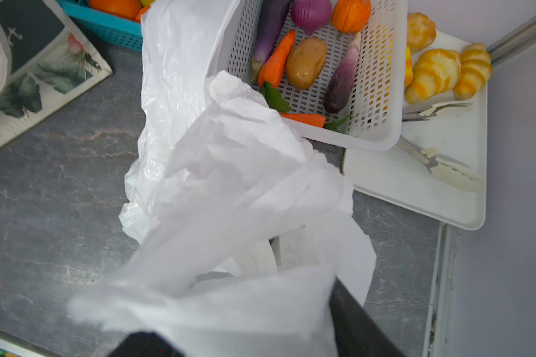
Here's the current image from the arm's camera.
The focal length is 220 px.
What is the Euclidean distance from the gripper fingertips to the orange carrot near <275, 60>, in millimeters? The gap is 356 millimeters.
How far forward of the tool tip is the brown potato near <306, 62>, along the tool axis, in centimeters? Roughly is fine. 33 centimeters or so.
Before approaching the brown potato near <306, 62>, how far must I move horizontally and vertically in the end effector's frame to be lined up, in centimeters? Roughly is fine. It's 9 centimeters to the right and 6 centimeters up.
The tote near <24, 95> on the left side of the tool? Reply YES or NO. YES
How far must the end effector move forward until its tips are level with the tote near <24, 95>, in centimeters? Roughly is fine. That'd be 26 centimeters.
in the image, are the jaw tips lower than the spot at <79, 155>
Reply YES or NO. YES.
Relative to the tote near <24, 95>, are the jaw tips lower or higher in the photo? In the photo, the jaw tips appear lower than the tote near <24, 95>.
